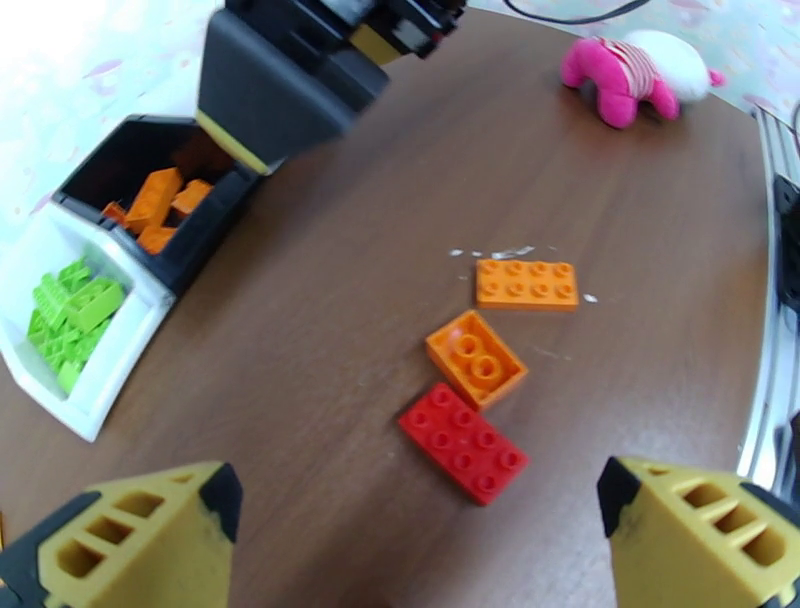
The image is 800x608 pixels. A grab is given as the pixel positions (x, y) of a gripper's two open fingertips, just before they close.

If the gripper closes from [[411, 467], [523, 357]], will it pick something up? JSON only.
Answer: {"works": true}

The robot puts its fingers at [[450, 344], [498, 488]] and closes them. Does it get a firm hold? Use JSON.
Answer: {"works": false, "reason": "too_narrow"}

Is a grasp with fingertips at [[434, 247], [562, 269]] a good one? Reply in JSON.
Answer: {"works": false, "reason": "finger_hits_object"}

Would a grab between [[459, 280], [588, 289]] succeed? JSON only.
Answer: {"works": true}

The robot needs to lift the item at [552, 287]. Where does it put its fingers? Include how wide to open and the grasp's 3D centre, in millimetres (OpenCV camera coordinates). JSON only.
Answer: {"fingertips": [[524, 255], [527, 323]], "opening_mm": 53, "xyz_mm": [76, -3, 264]}

